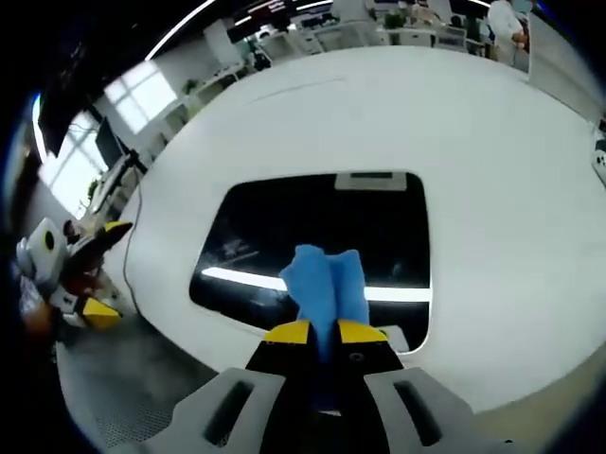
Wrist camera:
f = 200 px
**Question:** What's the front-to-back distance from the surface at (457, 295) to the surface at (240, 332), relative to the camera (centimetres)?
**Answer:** approximately 3.6 cm

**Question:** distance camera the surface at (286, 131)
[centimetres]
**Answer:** approximately 29.2 cm

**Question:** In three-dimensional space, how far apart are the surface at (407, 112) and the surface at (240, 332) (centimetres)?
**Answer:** approximately 34.9 cm

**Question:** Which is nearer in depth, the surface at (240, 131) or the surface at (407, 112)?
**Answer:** the surface at (407, 112)

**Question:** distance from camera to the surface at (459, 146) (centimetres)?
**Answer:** approximately 17.8 cm

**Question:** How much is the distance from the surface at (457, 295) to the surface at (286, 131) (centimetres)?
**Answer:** approximately 31.2 cm

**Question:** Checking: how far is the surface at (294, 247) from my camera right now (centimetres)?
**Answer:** approximately 17.1 cm

